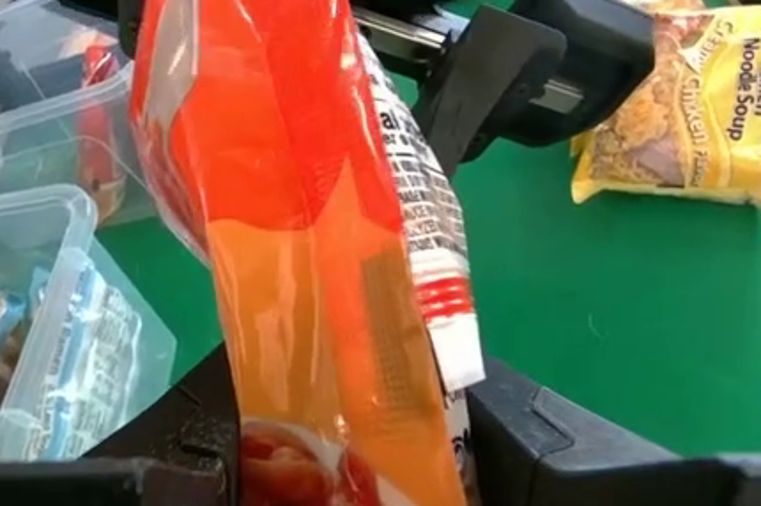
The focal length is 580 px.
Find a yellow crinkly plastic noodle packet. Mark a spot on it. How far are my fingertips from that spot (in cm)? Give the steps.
Where the fingertips would meet: at (353, 349), depth ≈ 10.9 cm
Yellow crinkly plastic noodle packet: at (699, 138), depth ≈ 33.1 cm
Forward = object depth - fingertip depth = 33.1 - 10.9 = 22.2 cm
Right of the fingertips ≈ 22.3 cm
Down from the fingertips ≈ -8.4 cm
Straight-line distance = √(forward² + right² + down²) = √(22.2² + 22.3² + (-8.4)²) = 32.6 cm
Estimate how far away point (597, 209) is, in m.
0.380
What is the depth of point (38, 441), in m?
0.275
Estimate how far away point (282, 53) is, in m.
0.071
